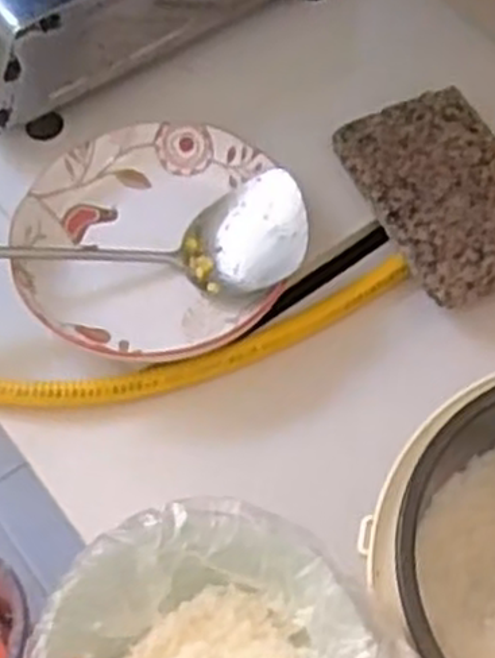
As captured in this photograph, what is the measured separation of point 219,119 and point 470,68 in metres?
0.217

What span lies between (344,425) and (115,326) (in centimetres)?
18.0

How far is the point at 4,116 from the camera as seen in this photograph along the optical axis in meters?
0.782

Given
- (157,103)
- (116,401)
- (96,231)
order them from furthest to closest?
(157,103)
(96,231)
(116,401)

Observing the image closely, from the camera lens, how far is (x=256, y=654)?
41.7 centimetres

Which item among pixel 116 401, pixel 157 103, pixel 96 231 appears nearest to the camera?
pixel 116 401

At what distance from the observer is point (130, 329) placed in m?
0.688

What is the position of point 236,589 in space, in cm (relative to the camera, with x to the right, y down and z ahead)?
(-0.5, 12.4, 43.7)

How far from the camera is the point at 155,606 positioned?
1.374ft

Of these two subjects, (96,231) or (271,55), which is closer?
(96,231)

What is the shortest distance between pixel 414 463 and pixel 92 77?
0.489 metres

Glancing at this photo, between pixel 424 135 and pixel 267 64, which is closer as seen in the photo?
pixel 424 135

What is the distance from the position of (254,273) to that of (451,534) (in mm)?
266

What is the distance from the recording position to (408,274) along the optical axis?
71.3 cm

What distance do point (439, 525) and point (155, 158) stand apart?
15.66 inches

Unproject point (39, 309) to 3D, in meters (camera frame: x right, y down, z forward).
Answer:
(-0.146, -0.012, 0.676)

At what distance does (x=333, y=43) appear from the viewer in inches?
33.90

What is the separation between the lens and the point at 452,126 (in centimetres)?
76.0

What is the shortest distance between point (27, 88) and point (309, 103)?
23.2 centimetres

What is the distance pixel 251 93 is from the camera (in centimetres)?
83.7

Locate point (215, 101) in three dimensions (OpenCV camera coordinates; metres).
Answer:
(-0.027, -0.189, 0.831)

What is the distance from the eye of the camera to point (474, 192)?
0.724m
